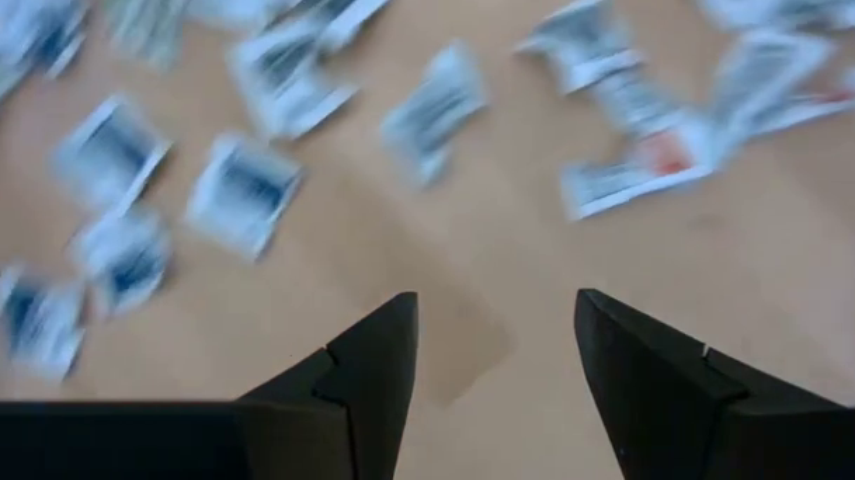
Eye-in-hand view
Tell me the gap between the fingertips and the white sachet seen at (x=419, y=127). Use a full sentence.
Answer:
The straight-line distance between the gripper tips and the white sachet seen at (x=419, y=127) is 12.3cm.
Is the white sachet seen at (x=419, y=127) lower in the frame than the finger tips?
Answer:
No.
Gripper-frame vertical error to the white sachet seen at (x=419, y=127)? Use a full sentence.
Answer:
For the arm to point straight at the white sachet seen at (x=419, y=127), its up/down shift in the gripper frame is 2.6cm up.
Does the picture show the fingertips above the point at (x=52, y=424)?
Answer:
Yes.
